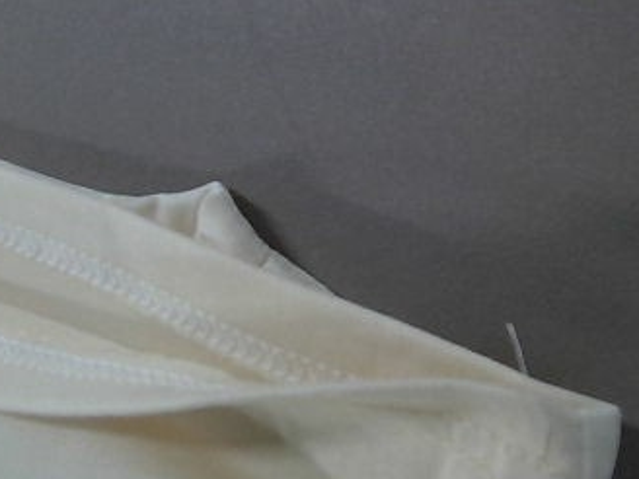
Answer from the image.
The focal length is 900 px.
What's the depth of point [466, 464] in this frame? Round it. 18cm.
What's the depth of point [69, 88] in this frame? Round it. 23cm.
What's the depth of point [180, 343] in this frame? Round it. 21cm.
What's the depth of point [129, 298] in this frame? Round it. 22cm.
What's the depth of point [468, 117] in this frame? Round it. 18cm.
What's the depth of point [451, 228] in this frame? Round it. 19cm.
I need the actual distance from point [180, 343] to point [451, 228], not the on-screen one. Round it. 7cm.
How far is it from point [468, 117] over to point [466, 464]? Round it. 7cm.
